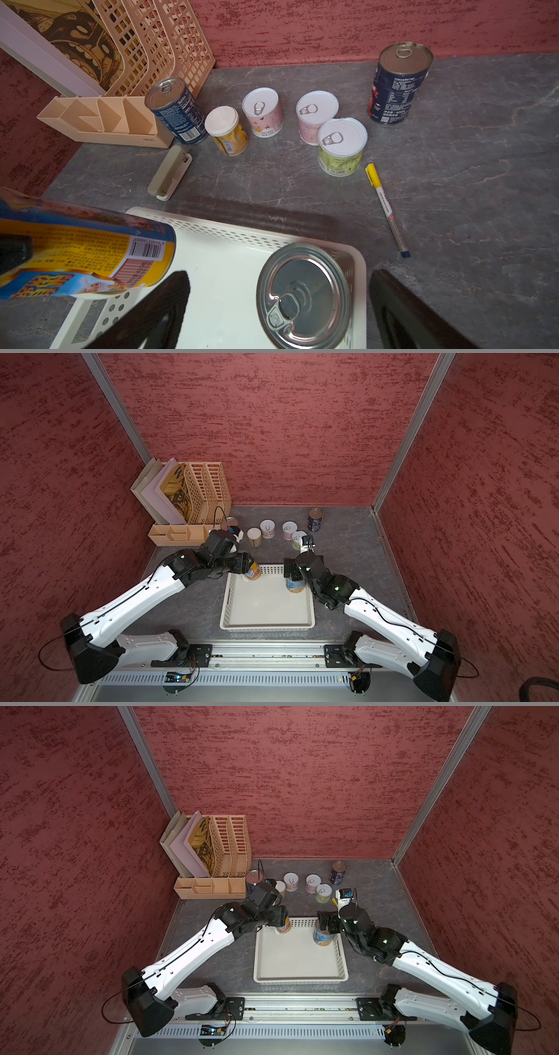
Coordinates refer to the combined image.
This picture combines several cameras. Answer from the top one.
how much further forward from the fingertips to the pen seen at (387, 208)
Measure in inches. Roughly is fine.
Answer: 7 inches.
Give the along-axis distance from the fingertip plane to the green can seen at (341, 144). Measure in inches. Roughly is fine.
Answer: 9 inches.
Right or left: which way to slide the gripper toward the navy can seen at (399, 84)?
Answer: Right.
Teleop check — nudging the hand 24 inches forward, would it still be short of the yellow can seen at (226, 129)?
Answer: No.
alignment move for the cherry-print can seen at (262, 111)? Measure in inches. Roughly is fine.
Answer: Left: 1 inch / up: 1 inch.
